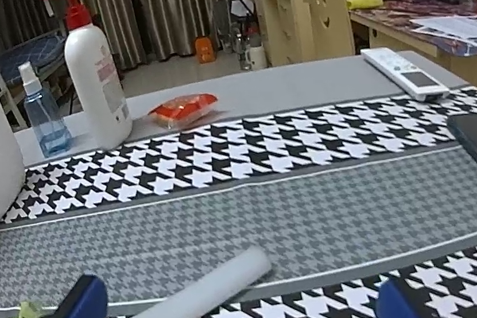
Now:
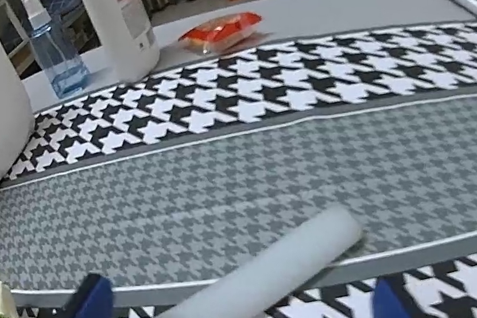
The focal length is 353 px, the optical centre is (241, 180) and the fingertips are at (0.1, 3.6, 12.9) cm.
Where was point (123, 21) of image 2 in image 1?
[103, 97]
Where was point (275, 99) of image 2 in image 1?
[221, 169]
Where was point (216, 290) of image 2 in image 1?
[167, 304]
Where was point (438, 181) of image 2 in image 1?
[336, 229]
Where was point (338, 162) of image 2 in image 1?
[262, 217]
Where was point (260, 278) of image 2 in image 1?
[197, 296]
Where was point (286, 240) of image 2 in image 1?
[216, 271]
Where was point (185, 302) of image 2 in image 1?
[145, 312]
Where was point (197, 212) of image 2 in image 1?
[158, 252]
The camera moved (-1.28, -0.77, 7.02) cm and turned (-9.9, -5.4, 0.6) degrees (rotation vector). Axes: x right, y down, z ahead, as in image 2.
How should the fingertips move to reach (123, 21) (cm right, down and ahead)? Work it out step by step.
Same point in image 1: (103, 97)
Lens distortion: too large to triangulate
Depth ≈ 28.4 cm
Right of the camera ≈ -10.7 cm
Down from the camera ≈ -14.5 cm
From the fingertips = (right, down, depth) − fingertips = (-10.7, -14.5, 28.4) − (0.1, 3.6, 12.9) = (-10.8, -18.1, 15.5) cm
Between the fingers? no
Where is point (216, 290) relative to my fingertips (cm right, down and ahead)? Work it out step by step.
Same point in image 1: (167, 304)
Lens distortion: too large to triangulate
Depth ≈ 13.6 cm
Right of the camera ≈ -1.0 cm
Down from the camera ≈ 4.4 cm
From the fingertips = (right, down, depth) − fingertips = (-1.0, 4.4, 13.6) − (0.1, 3.6, 12.9) = (-1.1, 0.8, 0.7) cm
Between the fingers? yes
